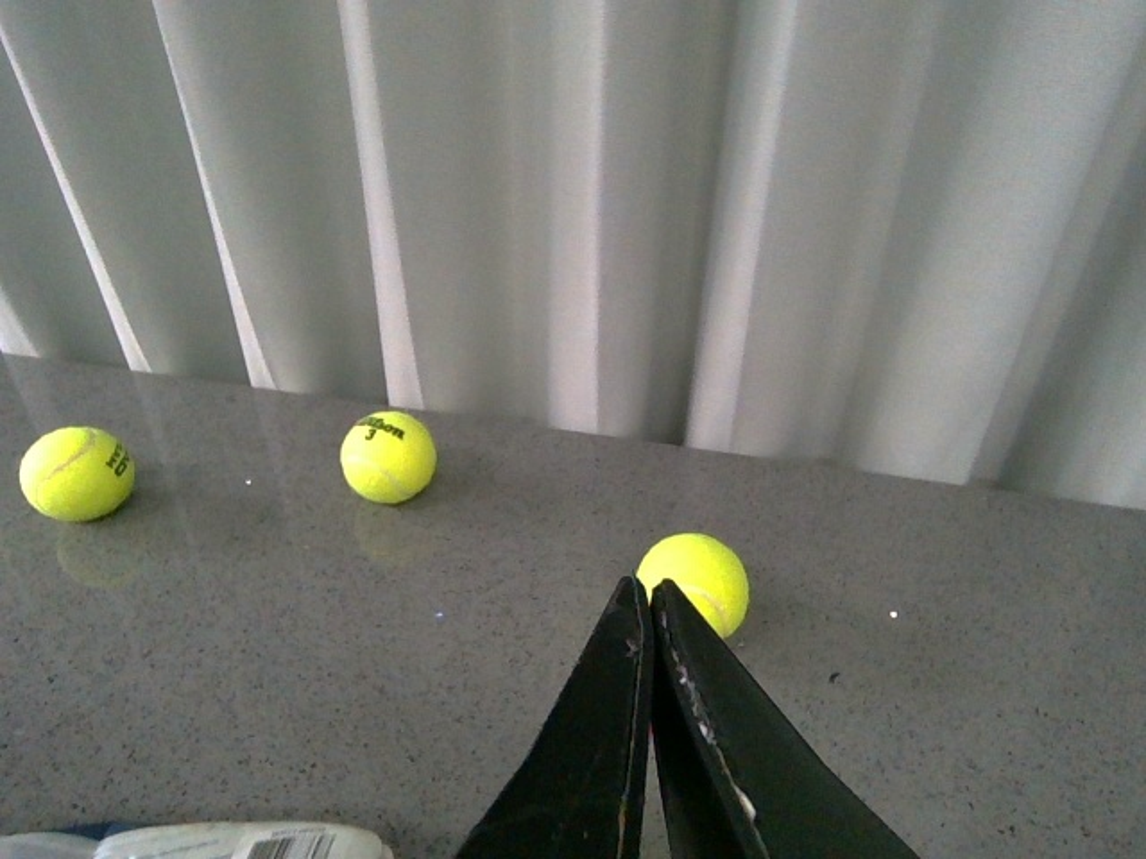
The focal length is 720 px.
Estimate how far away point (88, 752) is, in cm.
36.6
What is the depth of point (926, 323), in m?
0.538
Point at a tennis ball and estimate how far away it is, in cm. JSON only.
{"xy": [699, 562], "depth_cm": 40.8}
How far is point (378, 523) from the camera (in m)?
0.528
